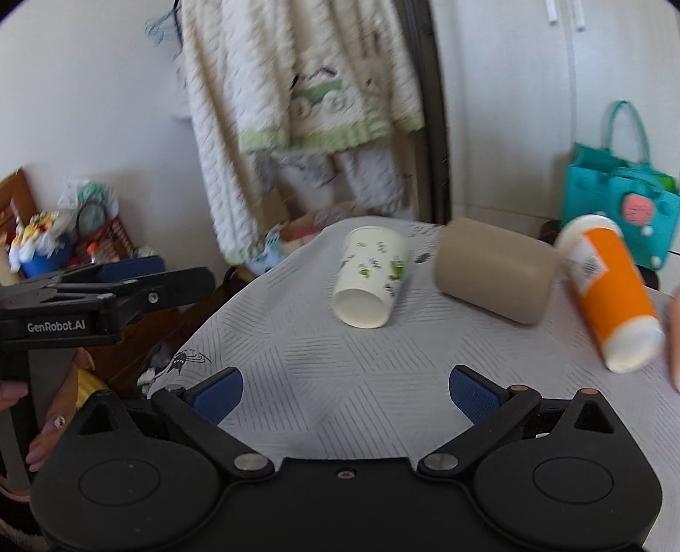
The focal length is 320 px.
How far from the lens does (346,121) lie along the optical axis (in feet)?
2.06

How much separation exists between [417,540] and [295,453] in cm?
19.1

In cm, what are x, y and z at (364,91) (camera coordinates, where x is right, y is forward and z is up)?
(5.4, 64.1, 41.9)

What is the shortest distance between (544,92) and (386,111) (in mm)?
419

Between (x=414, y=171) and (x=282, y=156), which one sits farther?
(x=414, y=171)

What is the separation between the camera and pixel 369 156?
942 millimetres

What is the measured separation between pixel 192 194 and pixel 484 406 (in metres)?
1.44

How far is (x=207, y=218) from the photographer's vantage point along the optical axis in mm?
1372

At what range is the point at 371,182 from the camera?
99.1cm

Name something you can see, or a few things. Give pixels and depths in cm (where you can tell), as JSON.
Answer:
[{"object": "white lid", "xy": [633, 345]}, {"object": "tan cup", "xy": [492, 272], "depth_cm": 24.4}]

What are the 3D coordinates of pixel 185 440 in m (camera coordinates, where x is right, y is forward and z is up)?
(-0.035, 0.060, -0.036)

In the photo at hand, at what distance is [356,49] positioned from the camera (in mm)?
608

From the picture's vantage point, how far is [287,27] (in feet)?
1.58

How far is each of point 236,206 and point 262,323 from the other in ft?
2.04

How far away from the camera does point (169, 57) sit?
0.96 metres

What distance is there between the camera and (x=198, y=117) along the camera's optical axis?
0.72m

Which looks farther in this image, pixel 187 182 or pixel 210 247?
pixel 210 247
